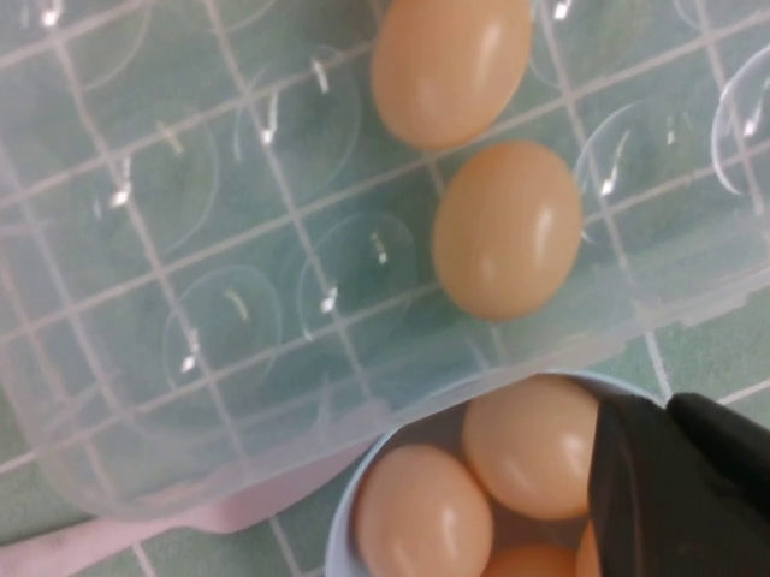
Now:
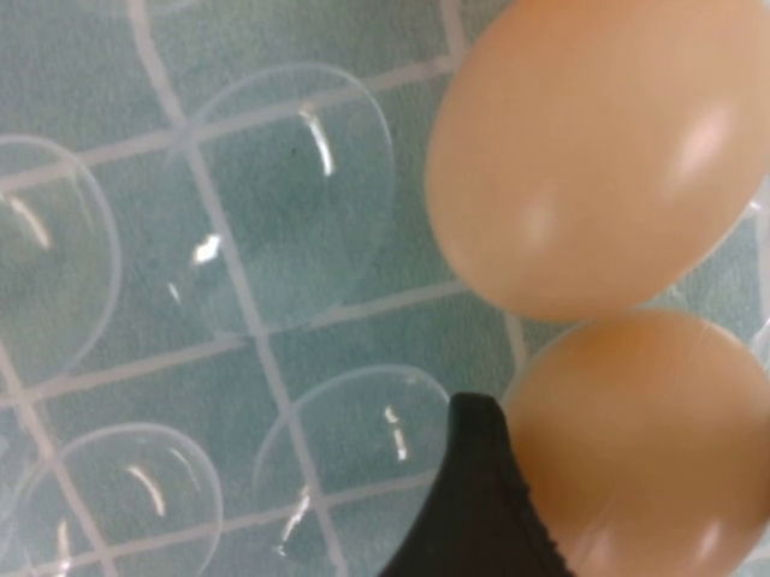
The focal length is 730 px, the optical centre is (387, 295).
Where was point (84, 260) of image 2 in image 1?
[193, 177]
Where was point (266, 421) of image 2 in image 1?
[303, 271]
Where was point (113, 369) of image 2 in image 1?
[211, 245]
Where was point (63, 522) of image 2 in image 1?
[183, 354]
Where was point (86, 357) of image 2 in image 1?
[195, 239]
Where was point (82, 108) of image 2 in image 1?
[190, 89]
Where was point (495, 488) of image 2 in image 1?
on the gripper
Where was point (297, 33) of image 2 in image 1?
[302, 35]
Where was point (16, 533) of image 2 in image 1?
[153, 366]
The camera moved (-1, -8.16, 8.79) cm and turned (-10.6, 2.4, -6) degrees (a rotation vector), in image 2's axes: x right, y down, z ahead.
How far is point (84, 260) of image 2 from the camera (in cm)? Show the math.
Match in image 1: (193, 177)
Lens distortion: small
Without the rotation = (193, 177) rotated by (10.6, -2.4, 6) degrees = (170, 7)
Parallax in y = 7 - 260 = -253 px
Pixels from centre = 7 - 295 = -288 px
Depth = (focal length × move down - pixels from centre × move ahead) / parallax = (730 × (-8.16) - (-288) × 8.79) / (-253) = (-5956.8 - (-2531.52)) / (-253) = -3425.28 / (-253) = 13.5 cm
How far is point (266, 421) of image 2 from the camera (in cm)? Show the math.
Match in image 1: (303, 271)
Lens distortion: small
Without the rotation = (303, 271) rotated by (10.6, -2.4, 6) degrees = (280, 122)
Parallax in y = 122 - 421 = -299 px
Pixels from centre = 122 - 295 = -173 px
Depth = (focal length × move down - pixels from centre × move ahead) / parallax = (730 × (-8.16) - (-173) × 8.79) / (-299) = (-5956.8 - (-1520.67)) / (-299) = -4436.13 / (-299) = 14.8 cm
